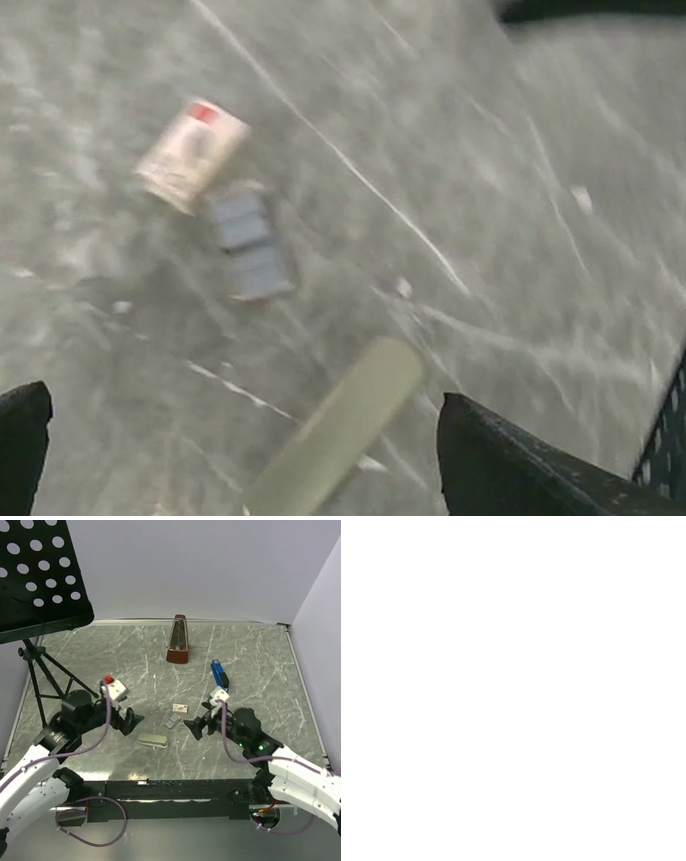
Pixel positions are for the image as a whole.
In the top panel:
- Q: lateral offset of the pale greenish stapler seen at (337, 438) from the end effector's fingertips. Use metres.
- right 0.035 metres
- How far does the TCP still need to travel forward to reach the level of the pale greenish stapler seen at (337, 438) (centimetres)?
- 6.7 centimetres
